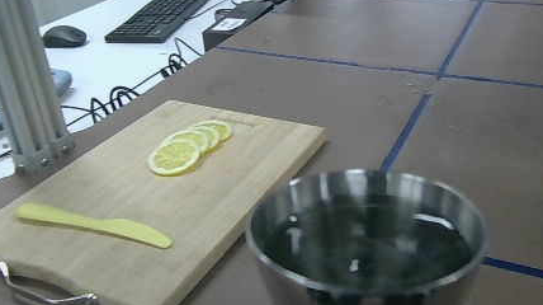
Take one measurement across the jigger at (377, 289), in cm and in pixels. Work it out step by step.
Physical size: about 4.6 cm
Opposite edges: (268, 289), (467, 289)
Size in pixels = 467 - 268 = 199 px
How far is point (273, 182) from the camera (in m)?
0.619
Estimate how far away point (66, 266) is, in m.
0.511
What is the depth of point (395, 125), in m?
0.753
